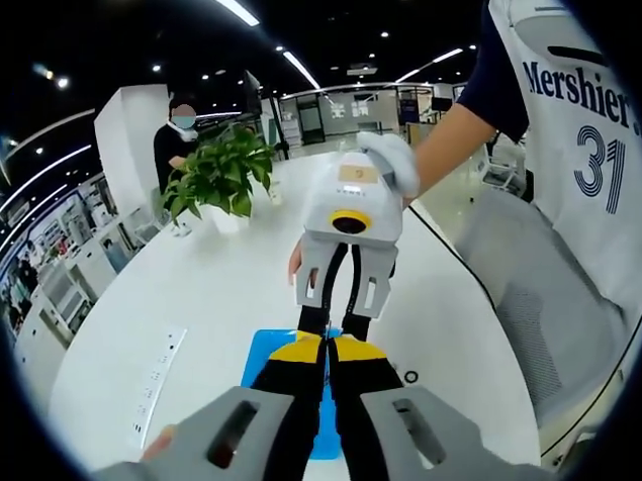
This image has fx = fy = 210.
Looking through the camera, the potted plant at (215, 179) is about 0.5 m away.
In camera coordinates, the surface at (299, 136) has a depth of 5.7 m.
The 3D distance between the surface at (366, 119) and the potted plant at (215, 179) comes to 5.9 m.
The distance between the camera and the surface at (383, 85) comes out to 4.6 m.
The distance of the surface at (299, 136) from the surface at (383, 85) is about 2.9 m.
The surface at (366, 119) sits 5.2 m from the camera.
